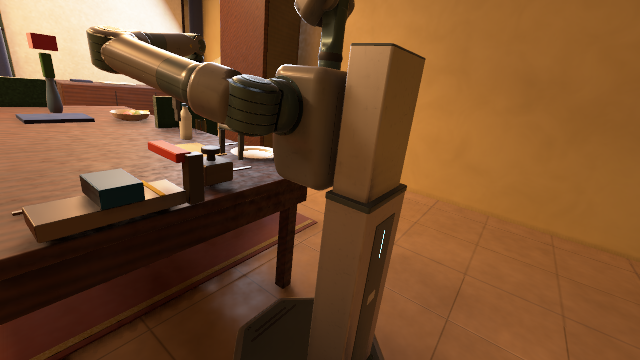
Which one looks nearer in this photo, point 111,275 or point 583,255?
point 111,275

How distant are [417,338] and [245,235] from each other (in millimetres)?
1355

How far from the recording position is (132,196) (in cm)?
73.2

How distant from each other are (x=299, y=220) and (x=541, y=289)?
185.4 cm

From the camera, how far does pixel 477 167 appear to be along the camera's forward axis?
3.050 meters

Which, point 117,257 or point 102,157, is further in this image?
point 102,157

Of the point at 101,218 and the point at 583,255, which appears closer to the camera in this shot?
the point at 101,218

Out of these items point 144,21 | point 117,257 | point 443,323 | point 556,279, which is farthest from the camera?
point 144,21

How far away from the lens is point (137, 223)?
0.786 m

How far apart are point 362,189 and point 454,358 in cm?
123.6

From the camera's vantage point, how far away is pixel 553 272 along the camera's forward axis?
214.4cm

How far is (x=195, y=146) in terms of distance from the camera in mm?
1586

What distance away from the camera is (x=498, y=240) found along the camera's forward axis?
8.362 feet

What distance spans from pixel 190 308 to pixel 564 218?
3314 millimetres

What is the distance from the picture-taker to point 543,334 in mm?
1543

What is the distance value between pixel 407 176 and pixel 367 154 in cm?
311.6

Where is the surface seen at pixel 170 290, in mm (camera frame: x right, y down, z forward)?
(-825, 610, 1526)

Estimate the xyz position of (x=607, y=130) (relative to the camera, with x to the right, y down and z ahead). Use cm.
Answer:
(249.0, -42.9, 239.5)

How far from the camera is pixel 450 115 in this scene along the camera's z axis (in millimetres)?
3106

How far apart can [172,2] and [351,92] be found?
5.889 metres

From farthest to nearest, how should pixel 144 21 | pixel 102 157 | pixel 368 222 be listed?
pixel 144 21
pixel 102 157
pixel 368 222

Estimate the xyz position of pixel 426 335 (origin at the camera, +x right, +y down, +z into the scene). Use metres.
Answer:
(0.559, 0.816, 1.451)

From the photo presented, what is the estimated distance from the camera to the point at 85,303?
1.395 meters
